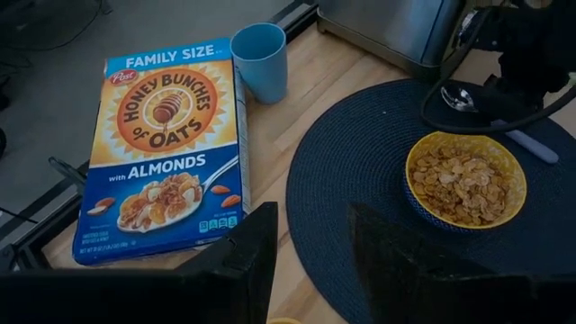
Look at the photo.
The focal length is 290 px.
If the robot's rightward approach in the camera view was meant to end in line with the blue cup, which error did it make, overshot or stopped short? overshot
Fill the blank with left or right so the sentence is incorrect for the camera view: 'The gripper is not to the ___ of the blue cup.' right
